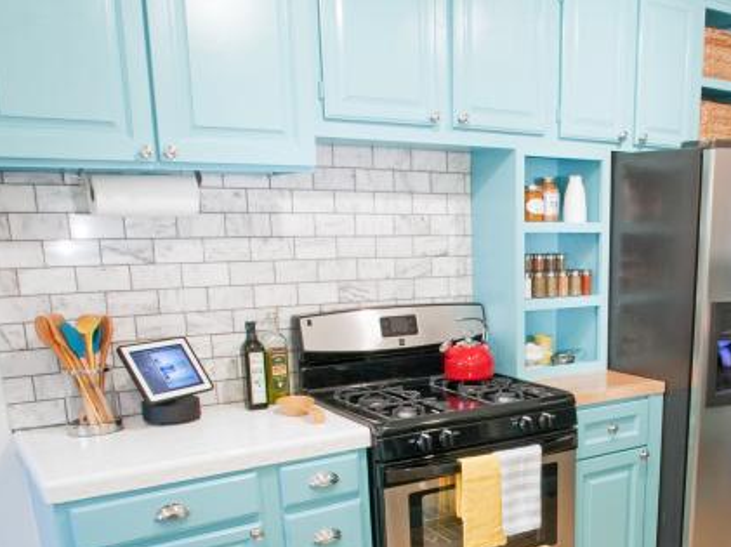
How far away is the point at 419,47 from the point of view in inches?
83.6

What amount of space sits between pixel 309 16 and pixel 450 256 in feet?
3.71

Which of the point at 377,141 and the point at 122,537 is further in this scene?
the point at 377,141

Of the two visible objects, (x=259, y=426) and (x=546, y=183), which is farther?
(x=546, y=183)

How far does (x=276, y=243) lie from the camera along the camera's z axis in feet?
7.52

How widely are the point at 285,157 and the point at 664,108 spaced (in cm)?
172

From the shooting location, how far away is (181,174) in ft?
6.54

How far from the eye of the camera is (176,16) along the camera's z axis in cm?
178

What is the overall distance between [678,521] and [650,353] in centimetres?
69

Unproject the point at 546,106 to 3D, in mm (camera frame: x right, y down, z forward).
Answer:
(705, -645, 2376)

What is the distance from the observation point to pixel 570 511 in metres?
2.14

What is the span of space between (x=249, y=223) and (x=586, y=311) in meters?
1.52

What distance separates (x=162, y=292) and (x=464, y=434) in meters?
1.14

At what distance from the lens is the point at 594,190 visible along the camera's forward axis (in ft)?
8.52

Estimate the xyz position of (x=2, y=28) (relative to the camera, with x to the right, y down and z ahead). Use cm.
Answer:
(-91, -61, 161)

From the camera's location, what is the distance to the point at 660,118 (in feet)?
8.56

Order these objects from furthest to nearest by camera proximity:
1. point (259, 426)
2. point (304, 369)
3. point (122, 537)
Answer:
point (304, 369) > point (259, 426) > point (122, 537)

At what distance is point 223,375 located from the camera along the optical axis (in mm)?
2204

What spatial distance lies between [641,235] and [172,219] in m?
1.85

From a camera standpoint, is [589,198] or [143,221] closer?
[143,221]

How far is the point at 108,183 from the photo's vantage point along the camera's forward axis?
1.84m

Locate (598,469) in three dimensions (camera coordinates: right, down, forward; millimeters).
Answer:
(900, 758, 2251)

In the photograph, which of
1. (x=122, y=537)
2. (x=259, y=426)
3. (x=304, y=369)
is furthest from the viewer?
(x=304, y=369)
